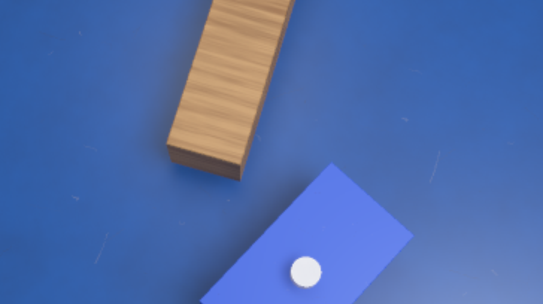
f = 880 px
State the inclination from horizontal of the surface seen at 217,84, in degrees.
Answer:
0 deg
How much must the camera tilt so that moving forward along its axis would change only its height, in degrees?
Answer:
16 deg
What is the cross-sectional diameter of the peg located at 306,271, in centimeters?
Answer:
2.3 cm
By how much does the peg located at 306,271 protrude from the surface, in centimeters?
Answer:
1.4 cm
